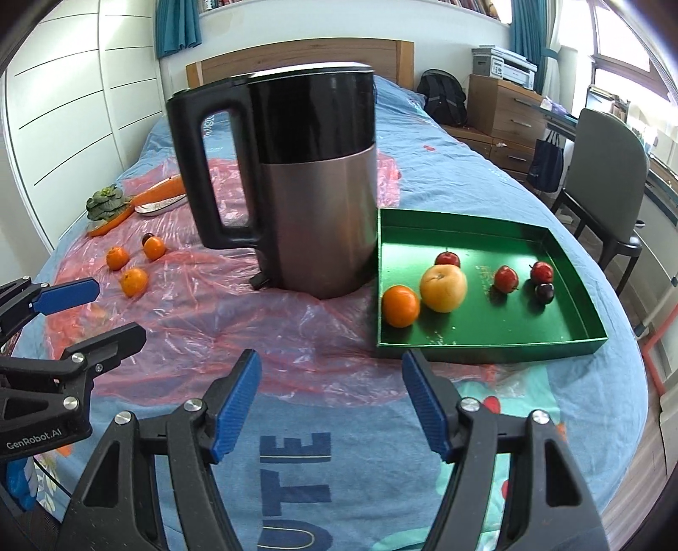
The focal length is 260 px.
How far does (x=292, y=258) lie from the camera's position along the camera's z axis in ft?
0.859

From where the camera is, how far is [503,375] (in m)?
0.199

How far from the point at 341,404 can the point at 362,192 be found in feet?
0.612

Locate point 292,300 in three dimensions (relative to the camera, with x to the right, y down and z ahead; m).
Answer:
(-0.040, 0.017, 0.270)

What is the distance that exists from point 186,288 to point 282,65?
1.705m

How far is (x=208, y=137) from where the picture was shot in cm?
93.5

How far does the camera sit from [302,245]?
0.813ft

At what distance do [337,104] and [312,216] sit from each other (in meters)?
0.100

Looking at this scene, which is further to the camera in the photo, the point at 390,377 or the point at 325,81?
the point at 390,377

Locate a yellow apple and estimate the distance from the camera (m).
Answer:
[443, 288], 0.236 m

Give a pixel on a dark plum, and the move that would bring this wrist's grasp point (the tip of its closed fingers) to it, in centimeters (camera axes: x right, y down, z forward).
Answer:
(544,293), offset (26.2, -2.6, 11.3)

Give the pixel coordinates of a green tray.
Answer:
(563, 339)

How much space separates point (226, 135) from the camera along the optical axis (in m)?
0.903

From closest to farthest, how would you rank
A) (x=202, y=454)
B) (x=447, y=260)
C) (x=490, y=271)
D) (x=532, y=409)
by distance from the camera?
(x=202, y=454), (x=532, y=409), (x=447, y=260), (x=490, y=271)

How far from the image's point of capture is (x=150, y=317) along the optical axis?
27.3cm

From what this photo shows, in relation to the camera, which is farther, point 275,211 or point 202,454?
point 275,211

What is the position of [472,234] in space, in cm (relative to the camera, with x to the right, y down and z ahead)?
(21.5, -7.6, 35.0)

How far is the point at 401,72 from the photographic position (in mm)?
1249

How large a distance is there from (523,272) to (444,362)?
0.660 ft

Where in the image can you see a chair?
(606, 169)

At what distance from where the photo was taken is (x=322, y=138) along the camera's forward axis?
0.577 feet
